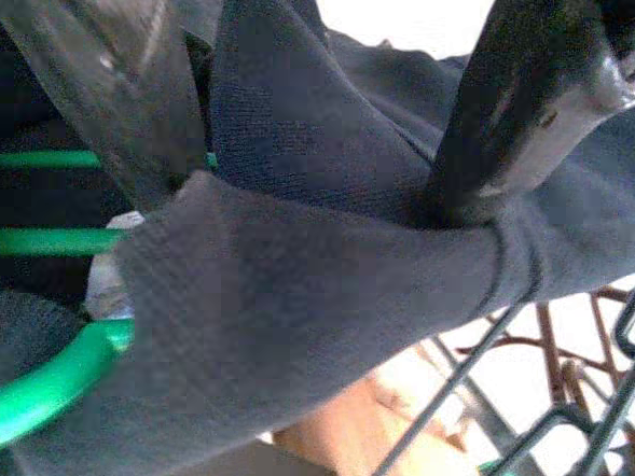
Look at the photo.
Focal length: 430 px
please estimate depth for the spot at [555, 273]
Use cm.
Roughly 10.0 cm from the viewpoint.
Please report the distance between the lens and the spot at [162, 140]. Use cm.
The spot at [162, 140] sits about 6.6 cm away.
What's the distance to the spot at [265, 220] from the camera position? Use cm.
The depth is 6.7 cm.
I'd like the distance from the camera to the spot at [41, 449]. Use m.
0.065 m or so.
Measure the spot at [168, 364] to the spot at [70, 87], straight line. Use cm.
Just about 4.0 cm.
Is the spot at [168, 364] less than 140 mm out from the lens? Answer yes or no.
Yes
